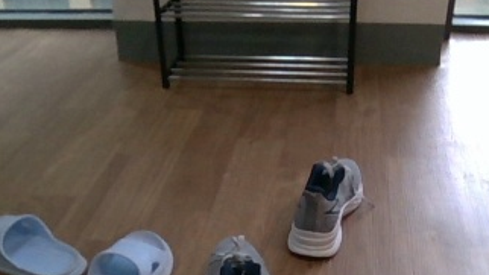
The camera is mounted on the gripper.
the grey sneaker located at 333,189 depth from viewpoint: 97.1cm
est. length of the grey sneaker located at 333,189: 17.8cm
